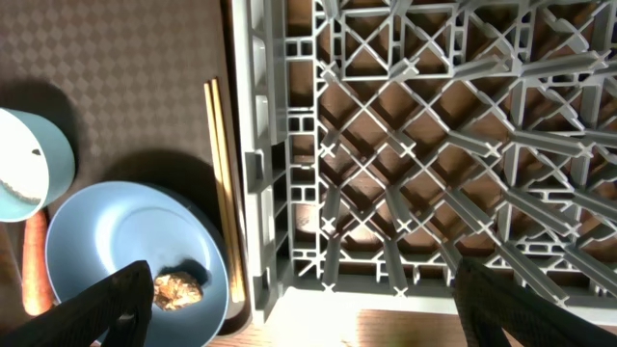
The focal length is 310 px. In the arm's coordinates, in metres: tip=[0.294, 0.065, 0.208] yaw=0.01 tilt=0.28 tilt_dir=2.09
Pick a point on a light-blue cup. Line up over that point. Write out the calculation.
Light-blue cup: pixel (24, 124)
Where the gripper would land: (337, 167)
Offset right in the picture ~ -0.298 m
Offset up in the picture ~ 0.039 m
Picture right, in the arm's axes = (cos(yaw), sin(yaw)) = (cos(0.01), sin(0.01)) = (1.000, 0.010)
Picture up, in the arm's axes = (-sin(yaw), cos(yaw)) = (-0.010, 1.000)
Move = offset right * picture right + offset up * picture up = -0.298 * (1.000, 0.010) + 0.039 * (-0.010, 1.000) = (-0.298, 0.036) m
New position = tip + move = (0.294, 0.065) + (-0.298, 0.036) = (-0.004, 0.101) m
Distance to move = sqrt((-0.298)**2 + 0.036**2) = 0.300 m
Lined up before moving (within 0.02 m)? 0.300 >= 0.02, so no
